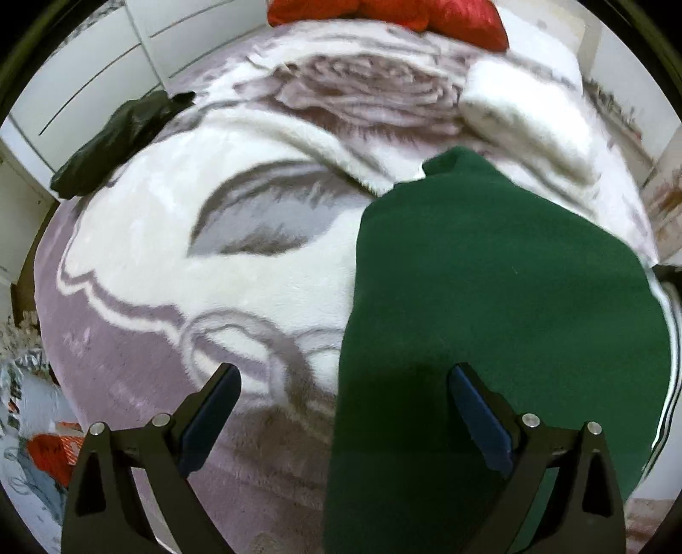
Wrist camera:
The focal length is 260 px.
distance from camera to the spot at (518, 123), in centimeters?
23.5 cm.
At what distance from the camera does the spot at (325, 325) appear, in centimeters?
20.9 cm.
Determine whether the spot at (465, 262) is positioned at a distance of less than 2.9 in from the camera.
Nope.
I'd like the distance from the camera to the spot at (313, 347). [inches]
8.0 in.
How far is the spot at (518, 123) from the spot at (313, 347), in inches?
14.6 in.
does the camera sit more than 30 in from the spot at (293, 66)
Nope.
